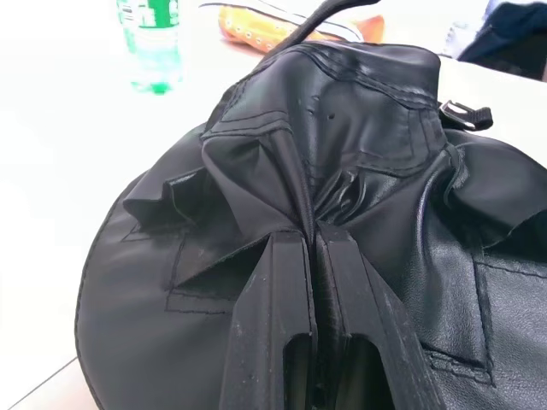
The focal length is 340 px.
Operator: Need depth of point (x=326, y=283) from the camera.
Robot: around 2.8 in
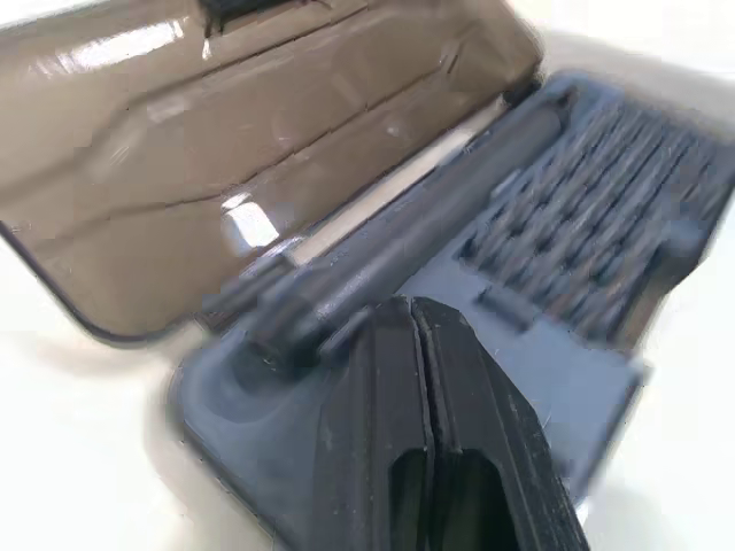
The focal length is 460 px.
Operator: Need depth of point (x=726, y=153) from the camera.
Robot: around 6.2 in
